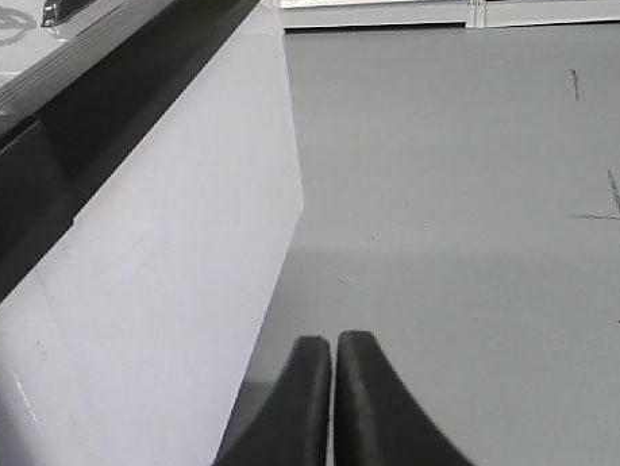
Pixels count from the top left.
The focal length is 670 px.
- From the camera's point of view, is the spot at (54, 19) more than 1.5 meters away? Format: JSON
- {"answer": false}
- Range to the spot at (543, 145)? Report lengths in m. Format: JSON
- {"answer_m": 1.990}
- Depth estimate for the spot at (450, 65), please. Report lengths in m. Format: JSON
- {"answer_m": 2.592}
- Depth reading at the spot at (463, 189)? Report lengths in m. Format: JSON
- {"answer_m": 1.828}
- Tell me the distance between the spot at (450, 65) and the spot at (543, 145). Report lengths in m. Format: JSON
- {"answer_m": 0.736}
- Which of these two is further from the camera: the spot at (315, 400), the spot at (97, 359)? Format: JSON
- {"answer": "spot at (97, 359)"}
